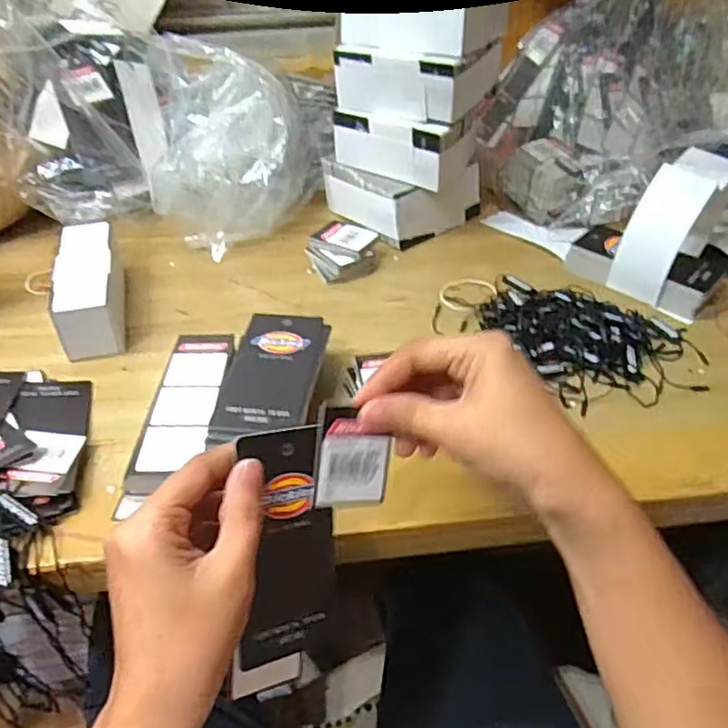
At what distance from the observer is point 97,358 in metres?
0.441

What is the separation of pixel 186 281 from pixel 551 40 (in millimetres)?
485

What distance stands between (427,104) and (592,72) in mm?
258

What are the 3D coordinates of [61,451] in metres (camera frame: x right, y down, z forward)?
(-0.176, 0.051, 0.359)

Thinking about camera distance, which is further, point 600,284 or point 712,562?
point 712,562

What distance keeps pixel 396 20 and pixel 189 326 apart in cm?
30.0

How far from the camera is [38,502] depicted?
0.332 m

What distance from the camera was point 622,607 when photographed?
25.4cm

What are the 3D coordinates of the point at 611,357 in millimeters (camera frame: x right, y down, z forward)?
(171, -5, 427)

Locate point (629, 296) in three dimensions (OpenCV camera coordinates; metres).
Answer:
(0.210, -0.053, 0.488)

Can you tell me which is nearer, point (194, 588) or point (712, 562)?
point (194, 588)

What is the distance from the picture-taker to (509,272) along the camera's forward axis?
1.715 feet

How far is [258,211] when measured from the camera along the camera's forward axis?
0.550 metres

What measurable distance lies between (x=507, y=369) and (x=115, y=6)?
2.075 ft

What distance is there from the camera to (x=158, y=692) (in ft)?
0.730

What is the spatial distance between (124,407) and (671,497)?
0.339m

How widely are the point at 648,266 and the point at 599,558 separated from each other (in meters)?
0.293

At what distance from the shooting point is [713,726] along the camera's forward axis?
0.238m

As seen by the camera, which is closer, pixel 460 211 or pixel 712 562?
pixel 460 211

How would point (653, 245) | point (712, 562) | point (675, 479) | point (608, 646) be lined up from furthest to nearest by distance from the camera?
point (712, 562) → point (653, 245) → point (675, 479) → point (608, 646)

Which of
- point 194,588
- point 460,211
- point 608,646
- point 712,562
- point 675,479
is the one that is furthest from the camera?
point 712,562

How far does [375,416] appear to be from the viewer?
0.288m

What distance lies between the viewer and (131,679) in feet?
0.747
